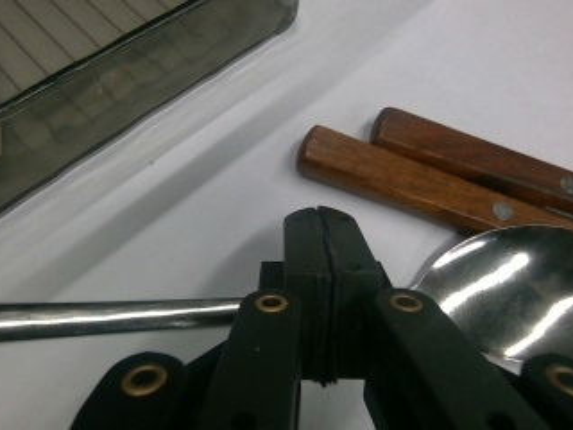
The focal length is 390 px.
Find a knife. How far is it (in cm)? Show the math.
Position in the image: (341, 160)
Edge pixels: (477, 231), (491, 190)
Apparent size = √((491 - 477)² + (231 - 190)²) = 43 px
True size ≈ 1.3 cm
Distance from the camera = focal length × true size / apparent size = 390 × 1.3 / 43 = 11.8 cm
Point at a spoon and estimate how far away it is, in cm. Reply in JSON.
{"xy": [530, 285], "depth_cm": 10.2}
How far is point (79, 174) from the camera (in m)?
0.121
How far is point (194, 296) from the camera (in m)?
0.107
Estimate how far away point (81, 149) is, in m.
0.117
